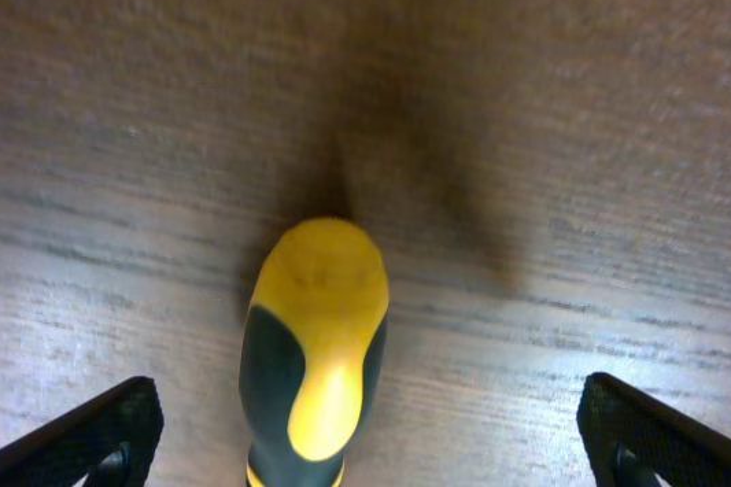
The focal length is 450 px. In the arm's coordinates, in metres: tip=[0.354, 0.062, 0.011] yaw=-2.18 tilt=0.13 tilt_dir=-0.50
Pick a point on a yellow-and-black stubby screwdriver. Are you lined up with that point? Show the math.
Yellow-and-black stubby screwdriver: at (314, 331)
Going straight down, the gripper lands at: (368, 398)
Error right in the picture ≈ -0.010 m
Error up in the picture ≈ 0.021 m
Picture right, in the arm's axes = (cos(yaw), sin(yaw)) = (cos(-2.18), sin(-2.18)) = (-0.572, -0.820)
Picture up, in the arm's axes = (-sin(yaw), cos(yaw)) = (0.820, -0.572)
Move = error right · picture right + error up · picture up = -0.010 · (-0.572, -0.820) + 0.021 · (0.820, -0.572) = (0.023, -0.004) m
New position = tip + move = (0.354, 0.062) + (0.023, -0.004) = (0.377, 0.058) m
Length of the move = √(0.023² + (-0.004)²) = 0.023 m
Lined up (within 0.02 m)? 0.023 ≥ 0.02, so no
